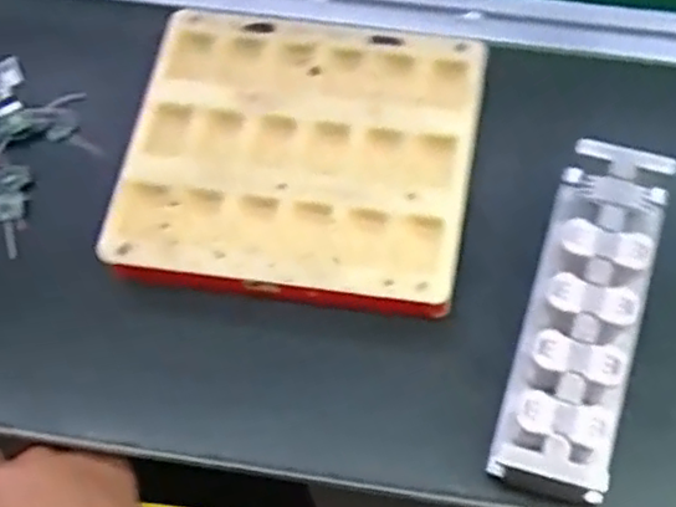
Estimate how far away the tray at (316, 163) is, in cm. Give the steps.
Edge pixels: (130, 138), (470, 182)
Real size ≈ 20.3 cm
Size in the image = √((470 − 130)² + (182 − 138)²) = 343 px
Focal length ≈ 790 px
Distance = focal length × real size ÷ size in the image = 790 × 20.3 ÷ 343 = 46.8 cm
